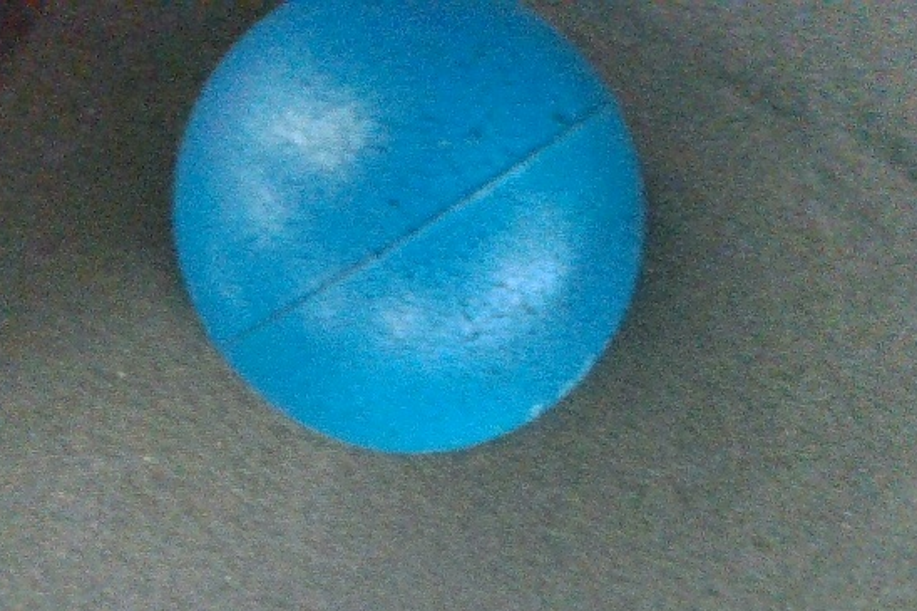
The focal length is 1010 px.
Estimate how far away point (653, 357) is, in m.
0.170
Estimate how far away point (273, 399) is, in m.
0.131
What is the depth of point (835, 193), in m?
0.169
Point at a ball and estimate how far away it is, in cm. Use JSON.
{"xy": [409, 210], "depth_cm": 11.0}
